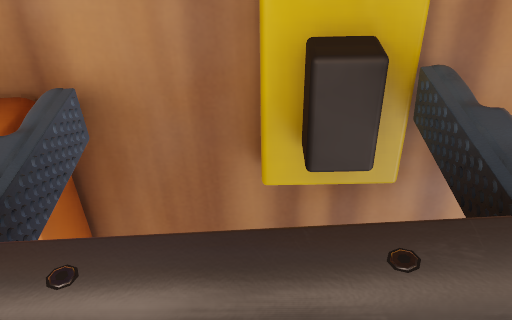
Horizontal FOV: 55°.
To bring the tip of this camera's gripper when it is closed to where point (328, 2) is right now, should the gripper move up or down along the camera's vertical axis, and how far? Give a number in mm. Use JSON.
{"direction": "up", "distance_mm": 27}

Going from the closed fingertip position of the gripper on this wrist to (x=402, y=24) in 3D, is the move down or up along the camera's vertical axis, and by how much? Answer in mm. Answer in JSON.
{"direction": "up", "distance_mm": 22}

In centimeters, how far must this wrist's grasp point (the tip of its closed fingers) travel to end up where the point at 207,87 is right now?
1.9

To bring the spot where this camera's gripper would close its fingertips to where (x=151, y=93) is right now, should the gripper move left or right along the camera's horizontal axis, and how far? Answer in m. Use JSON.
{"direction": "left", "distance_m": 0.034}

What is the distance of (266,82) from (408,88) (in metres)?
0.046

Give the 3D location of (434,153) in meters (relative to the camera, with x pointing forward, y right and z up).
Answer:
(0.146, 0.053, 0.002)

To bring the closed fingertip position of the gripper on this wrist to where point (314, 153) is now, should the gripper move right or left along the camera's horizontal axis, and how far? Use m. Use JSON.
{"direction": "right", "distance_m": 0.021}

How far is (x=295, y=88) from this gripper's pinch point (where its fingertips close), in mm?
17

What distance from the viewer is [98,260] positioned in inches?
2.96

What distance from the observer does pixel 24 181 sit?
122 mm

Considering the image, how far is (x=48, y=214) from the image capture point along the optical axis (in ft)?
0.439

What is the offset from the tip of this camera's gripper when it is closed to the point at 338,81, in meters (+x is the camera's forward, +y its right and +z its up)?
(-0.024, 0.026, 0.004)

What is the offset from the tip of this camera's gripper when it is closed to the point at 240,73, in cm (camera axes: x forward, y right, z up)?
(0.7, -0.3, 1.1)

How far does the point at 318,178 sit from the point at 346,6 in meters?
0.063

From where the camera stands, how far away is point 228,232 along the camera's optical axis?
7.8cm

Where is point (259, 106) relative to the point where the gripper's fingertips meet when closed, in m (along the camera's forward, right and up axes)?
(0.014, 0.004, 0.001)

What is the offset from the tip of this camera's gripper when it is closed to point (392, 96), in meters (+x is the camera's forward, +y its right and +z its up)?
(-0.003, 0.047, 0.002)

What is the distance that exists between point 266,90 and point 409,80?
0.150 feet

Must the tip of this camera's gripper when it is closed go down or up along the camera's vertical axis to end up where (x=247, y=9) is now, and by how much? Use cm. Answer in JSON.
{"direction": "up", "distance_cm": 3.0}

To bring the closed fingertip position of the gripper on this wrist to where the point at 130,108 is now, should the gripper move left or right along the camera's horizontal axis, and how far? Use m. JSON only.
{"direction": "left", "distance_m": 0.043}
